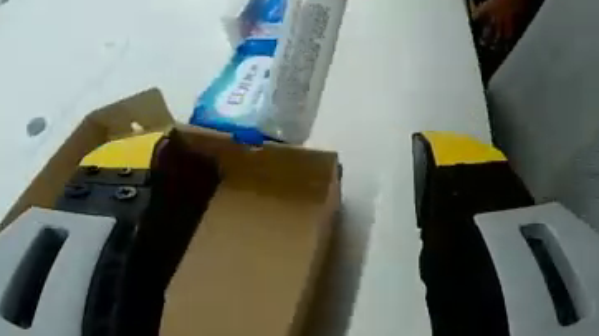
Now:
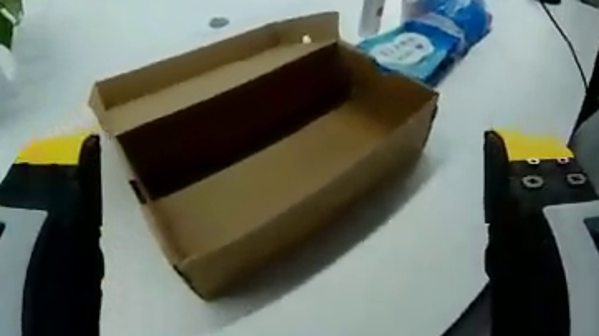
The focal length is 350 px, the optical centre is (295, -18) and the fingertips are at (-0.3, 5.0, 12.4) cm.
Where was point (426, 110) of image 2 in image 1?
[334, 172]
